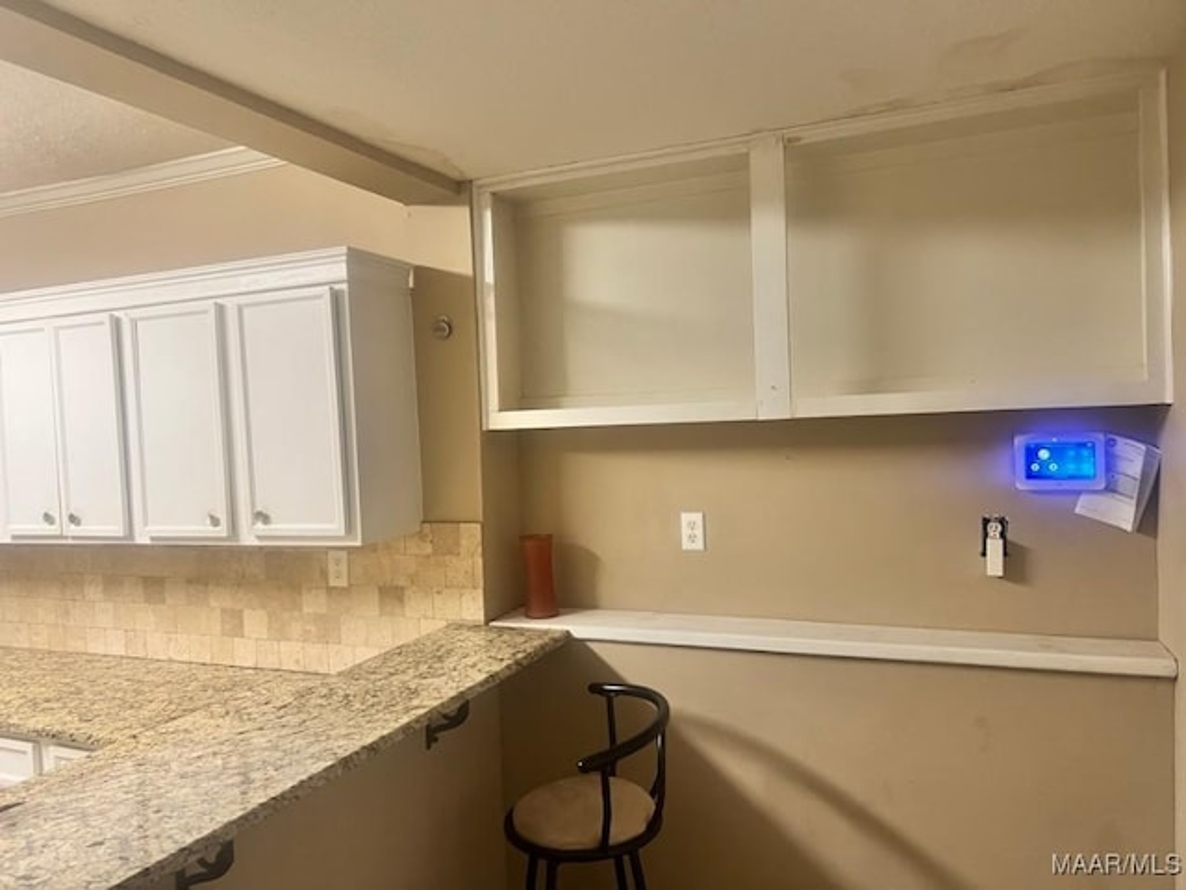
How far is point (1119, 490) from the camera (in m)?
2.025
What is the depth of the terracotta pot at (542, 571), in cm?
255.3
